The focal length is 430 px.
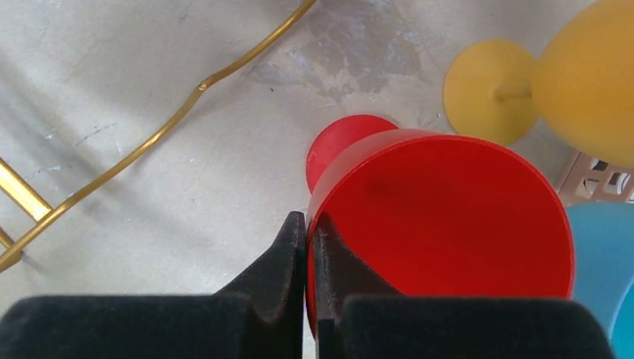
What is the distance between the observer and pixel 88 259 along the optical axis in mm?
280

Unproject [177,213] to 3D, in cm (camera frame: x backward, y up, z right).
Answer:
(-28.3, -2.3, -9.3)

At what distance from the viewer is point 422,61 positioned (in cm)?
29.0

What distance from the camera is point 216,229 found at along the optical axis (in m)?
0.288

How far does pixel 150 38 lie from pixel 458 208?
21.7 centimetres

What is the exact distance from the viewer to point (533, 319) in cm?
3.4

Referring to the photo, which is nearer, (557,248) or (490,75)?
(557,248)

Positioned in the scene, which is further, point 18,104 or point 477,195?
point 18,104

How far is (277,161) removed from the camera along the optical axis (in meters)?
0.287

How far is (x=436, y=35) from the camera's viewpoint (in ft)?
0.949

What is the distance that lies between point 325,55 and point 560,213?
194 mm

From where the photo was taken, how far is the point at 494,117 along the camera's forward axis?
0.298m

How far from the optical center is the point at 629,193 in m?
0.254

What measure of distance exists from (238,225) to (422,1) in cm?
19.6

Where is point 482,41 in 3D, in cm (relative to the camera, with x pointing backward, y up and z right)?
(-29.4, 9.5, 11.5)

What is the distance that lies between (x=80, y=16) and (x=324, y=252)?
0.810 feet

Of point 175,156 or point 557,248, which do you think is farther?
point 175,156

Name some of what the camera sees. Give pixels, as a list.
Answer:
- yellow glass (614, 72)
